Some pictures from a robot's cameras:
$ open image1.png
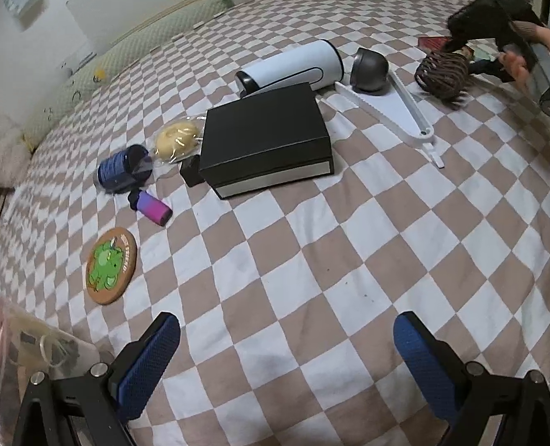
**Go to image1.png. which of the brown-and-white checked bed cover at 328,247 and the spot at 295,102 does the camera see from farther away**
spot at 295,102

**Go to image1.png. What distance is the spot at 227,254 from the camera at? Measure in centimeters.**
22.2

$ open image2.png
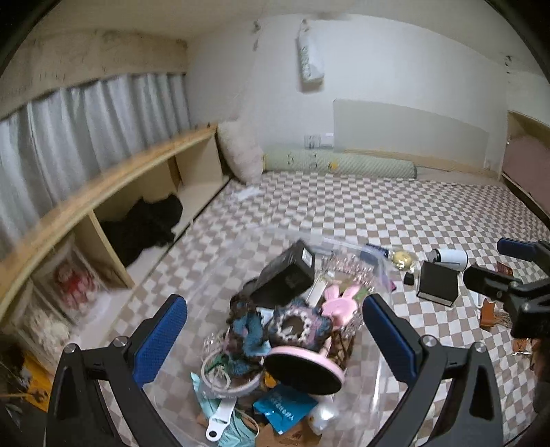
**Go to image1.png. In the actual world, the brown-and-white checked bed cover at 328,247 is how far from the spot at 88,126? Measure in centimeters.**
68.4

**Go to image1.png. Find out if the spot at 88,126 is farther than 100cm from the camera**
no

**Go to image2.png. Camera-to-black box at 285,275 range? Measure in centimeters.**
30.3

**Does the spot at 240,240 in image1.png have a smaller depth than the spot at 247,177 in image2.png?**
yes

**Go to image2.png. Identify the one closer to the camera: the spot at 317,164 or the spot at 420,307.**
spot at 420,307

